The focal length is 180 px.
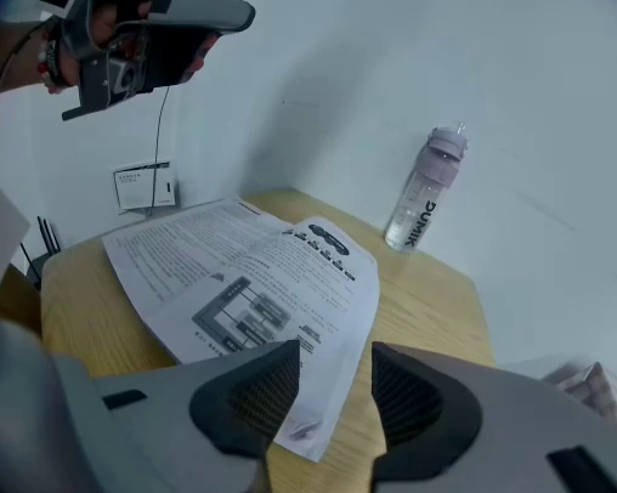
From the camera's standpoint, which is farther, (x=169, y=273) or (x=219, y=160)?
(x=219, y=160)

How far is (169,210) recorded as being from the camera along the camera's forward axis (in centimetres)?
93.5

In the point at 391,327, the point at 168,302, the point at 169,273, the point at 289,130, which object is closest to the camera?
the point at 168,302

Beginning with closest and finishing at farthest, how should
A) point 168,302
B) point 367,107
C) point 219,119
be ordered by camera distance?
point 168,302 → point 367,107 → point 219,119

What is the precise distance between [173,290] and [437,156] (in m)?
0.465

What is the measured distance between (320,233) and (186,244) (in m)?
0.192

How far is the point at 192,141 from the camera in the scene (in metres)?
0.839

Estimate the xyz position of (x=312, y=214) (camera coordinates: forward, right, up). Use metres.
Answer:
(0.457, 0.010, 0.081)

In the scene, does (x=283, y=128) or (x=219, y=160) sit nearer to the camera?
(x=283, y=128)

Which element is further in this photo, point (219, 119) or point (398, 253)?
point (219, 119)

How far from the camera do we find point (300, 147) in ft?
1.747

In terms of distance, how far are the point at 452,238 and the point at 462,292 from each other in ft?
0.461

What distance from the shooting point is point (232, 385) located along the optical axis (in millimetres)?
59

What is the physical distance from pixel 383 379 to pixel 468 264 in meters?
0.476

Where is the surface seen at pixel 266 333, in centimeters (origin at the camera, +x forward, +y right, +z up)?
(16.0, -4.0, -8.0)

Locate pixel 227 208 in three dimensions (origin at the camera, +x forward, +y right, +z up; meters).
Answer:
(0.349, -0.159, 0.075)

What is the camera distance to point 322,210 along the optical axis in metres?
0.495

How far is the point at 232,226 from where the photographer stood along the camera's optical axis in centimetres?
30.1

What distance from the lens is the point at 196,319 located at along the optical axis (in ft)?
0.490

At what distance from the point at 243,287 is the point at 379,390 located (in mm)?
154

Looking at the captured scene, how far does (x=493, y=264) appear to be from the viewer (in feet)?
1.096

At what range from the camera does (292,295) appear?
196mm

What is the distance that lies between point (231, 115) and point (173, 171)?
1.404ft
